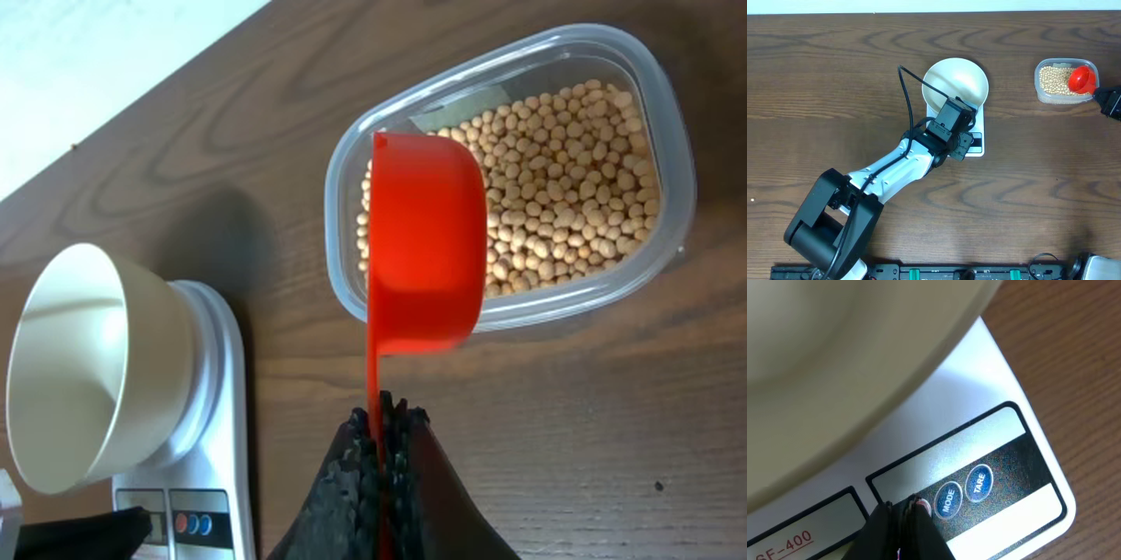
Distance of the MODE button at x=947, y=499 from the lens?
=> 12.0 centimetres
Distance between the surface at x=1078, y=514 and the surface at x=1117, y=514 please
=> 1.9 centimetres
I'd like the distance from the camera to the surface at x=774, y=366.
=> 9.3 centimetres
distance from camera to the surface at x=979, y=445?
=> 12.2 centimetres
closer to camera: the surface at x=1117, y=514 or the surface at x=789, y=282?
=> the surface at x=789, y=282
